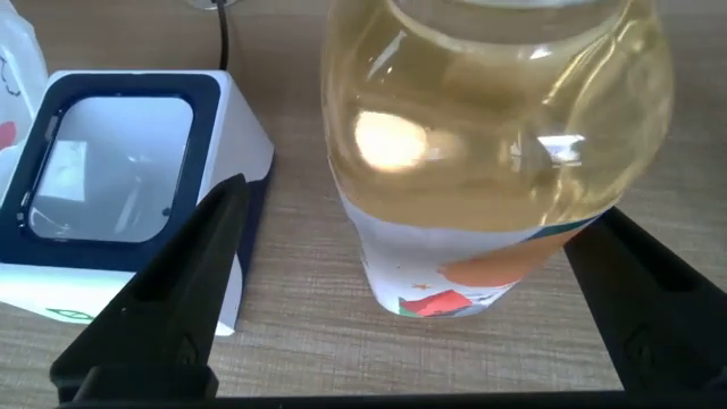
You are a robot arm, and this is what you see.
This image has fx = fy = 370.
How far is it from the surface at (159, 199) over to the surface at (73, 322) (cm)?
Somewhere around 9.3 cm.
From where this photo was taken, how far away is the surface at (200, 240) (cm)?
Depth: 9.0 cm.
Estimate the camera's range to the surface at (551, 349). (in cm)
Around 16.4 cm.
